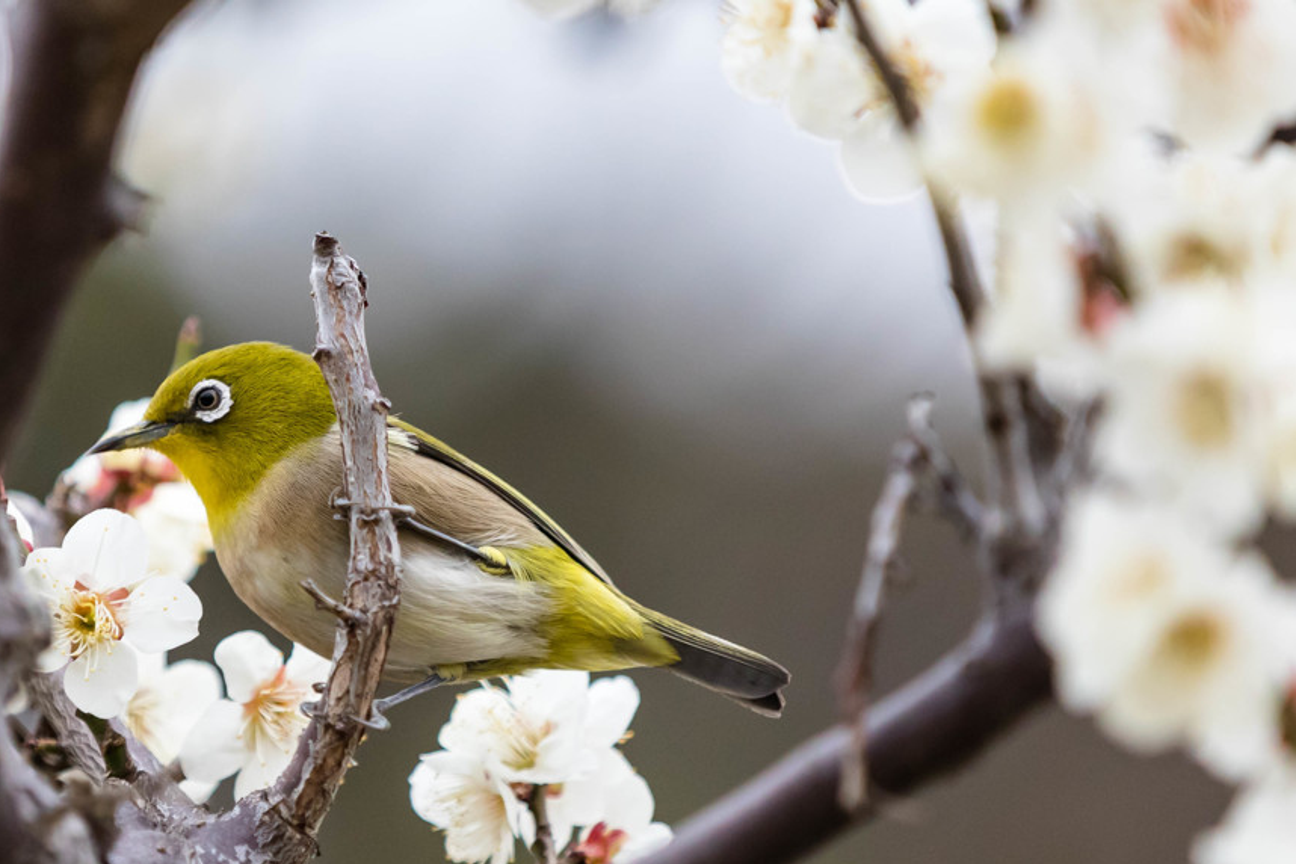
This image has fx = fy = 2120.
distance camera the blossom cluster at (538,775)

31.4 cm

